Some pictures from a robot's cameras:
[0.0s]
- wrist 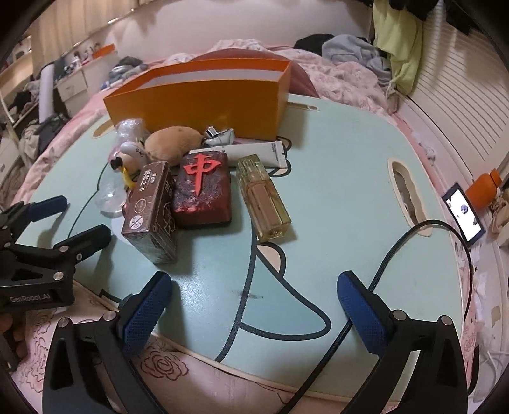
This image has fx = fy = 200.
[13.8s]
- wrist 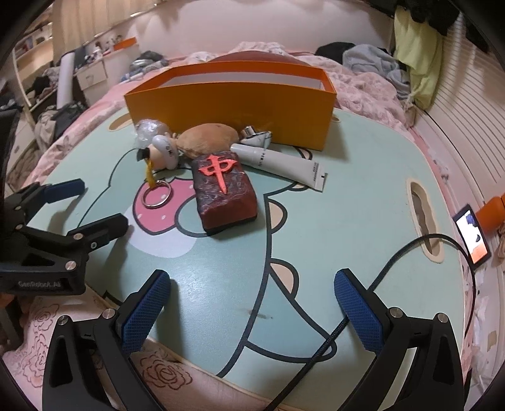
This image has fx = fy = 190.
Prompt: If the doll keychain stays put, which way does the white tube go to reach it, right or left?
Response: Left

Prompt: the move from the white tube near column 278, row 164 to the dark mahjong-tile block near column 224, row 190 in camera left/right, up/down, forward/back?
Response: Left 3.9 cm, down 2.6 cm and back 3.8 cm

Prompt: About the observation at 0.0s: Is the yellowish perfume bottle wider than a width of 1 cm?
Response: Yes

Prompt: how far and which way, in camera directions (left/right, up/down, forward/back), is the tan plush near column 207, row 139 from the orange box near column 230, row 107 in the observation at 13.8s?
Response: Left 1.8 cm, down 4.0 cm and back 1.4 cm

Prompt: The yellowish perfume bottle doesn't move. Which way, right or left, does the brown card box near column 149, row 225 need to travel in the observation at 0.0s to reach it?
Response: Right

